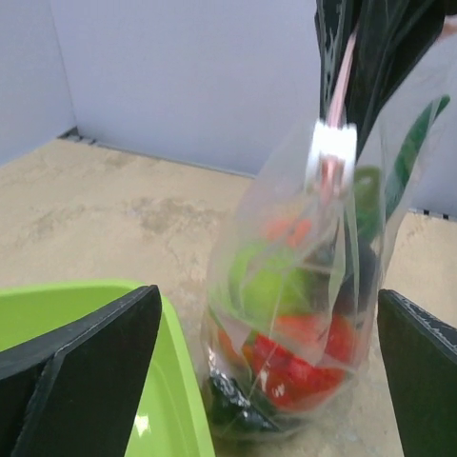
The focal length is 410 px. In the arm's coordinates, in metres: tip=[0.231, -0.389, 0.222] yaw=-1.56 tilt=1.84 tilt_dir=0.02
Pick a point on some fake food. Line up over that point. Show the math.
Fake food: at (292, 367)
Going straight down, the gripper lands: below the picture
Gap right in the picture ≈ 0.015 m
Gap up in the picture ≈ 0.043 m
Picture right, in the arm's axes = (cos(yaw), sin(yaw)) = (cos(-1.56), sin(-1.56)) = (0.011, -1.000)
Picture up, in the arm's axes = (-sin(yaw), cos(yaw)) = (1.000, 0.011)
Move = gap right × picture right + gap up × picture up = 0.015 × (0.011, -1.000) + 0.043 × (1.000, 0.011) = (0.043, -0.015) m
Target = tip + move = (0.231, -0.389) + (0.043, -0.015) = (0.274, -0.404) m
Length of the move = √(0.043² + (-0.015)²) = 0.046 m
Lined up before the move (within 0.02 m)? 0.046 ≥ 0.02, so no
